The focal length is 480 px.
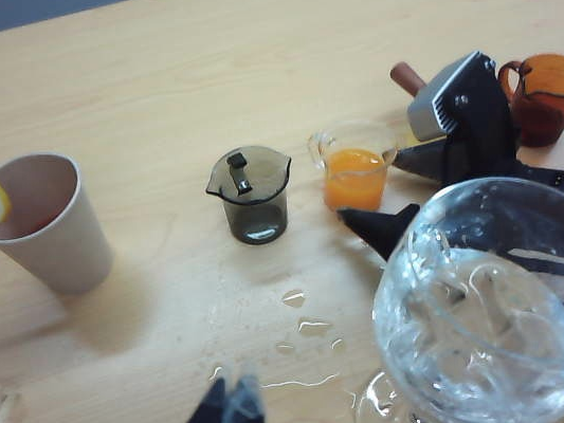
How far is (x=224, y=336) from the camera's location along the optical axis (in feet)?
1.137

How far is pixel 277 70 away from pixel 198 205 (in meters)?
0.198

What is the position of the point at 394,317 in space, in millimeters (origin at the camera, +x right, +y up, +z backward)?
(41, -39, -178)

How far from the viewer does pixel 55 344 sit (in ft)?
1.150

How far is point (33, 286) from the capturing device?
0.381m

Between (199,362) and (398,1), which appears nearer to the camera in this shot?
(199,362)

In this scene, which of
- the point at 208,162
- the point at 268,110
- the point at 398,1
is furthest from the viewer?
the point at 398,1

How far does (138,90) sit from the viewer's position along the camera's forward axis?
52.2 centimetres

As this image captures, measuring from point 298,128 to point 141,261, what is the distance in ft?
0.647

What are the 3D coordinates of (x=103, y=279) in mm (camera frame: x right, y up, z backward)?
(-141, -54, -378)

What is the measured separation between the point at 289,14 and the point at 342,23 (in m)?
0.069

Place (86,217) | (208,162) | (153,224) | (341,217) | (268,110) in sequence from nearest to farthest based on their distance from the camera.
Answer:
(86,217) < (341,217) < (153,224) < (208,162) < (268,110)

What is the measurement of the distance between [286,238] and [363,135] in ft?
0.450

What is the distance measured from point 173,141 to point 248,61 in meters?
0.140

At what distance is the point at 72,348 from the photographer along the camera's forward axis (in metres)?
0.348

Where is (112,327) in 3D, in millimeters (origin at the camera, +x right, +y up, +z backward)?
(-125, -86, -356)

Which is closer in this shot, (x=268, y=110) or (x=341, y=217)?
(x=341, y=217)

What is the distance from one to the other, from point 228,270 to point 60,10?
0.470 meters

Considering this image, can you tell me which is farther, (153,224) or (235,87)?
(235,87)

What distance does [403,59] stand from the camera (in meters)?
0.524

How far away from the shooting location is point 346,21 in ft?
1.887

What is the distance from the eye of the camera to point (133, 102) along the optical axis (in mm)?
511

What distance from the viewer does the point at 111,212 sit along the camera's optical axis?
1.386ft
